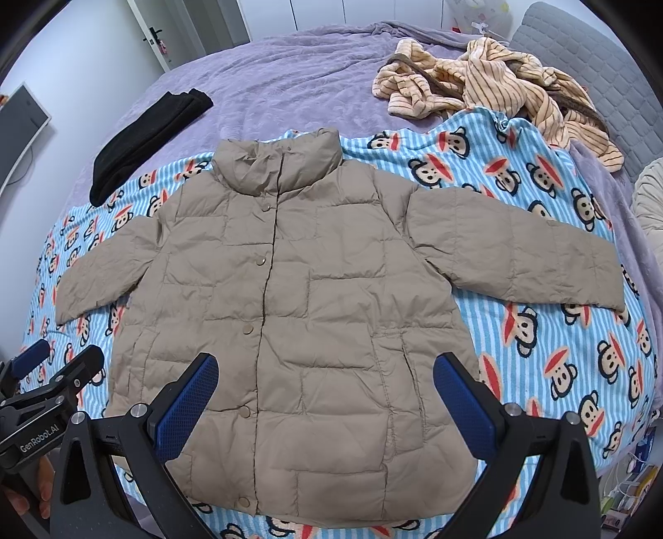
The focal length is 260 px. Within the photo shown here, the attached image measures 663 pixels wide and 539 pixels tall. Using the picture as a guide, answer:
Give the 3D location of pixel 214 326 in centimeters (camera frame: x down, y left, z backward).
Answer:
(5.7, 14.6, -31.2)

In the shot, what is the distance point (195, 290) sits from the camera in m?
0.346

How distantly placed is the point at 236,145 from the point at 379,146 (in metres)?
0.275

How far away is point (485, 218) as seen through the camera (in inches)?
12.67

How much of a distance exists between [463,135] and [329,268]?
36.9 centimetres

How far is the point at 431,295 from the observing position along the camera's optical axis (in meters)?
0.299

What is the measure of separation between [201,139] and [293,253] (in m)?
0.458

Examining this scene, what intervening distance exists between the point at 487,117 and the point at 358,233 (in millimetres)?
357

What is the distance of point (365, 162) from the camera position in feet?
1.439

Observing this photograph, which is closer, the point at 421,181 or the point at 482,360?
the point at 482,360

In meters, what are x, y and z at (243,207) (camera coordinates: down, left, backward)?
(-0.127, 0.136, -0.400)

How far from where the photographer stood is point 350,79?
571 mm

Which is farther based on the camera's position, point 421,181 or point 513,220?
point 421,181

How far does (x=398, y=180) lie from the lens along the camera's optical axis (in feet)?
1.255

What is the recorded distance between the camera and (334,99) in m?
0.535

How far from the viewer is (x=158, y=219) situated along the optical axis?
0.394 meters

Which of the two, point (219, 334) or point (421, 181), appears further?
point (421, 181)
